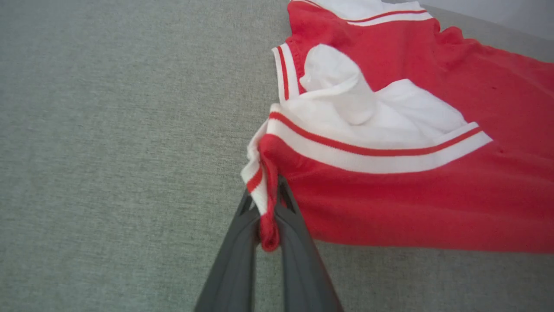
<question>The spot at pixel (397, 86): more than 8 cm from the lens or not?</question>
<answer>yes</answer>
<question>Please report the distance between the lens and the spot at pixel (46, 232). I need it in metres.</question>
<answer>Around 0.113 m.</answer>
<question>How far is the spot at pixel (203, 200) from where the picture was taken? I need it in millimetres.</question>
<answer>Its depth is about 128 mm.</answer>
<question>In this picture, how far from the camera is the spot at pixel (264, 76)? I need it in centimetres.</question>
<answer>Maybe 17.2 cm.</answer>
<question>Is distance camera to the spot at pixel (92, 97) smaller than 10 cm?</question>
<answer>no</answer>
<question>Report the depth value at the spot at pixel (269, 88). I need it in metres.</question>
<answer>The camera is 0.166 m from the spot at pixel (269, 88).</answer>
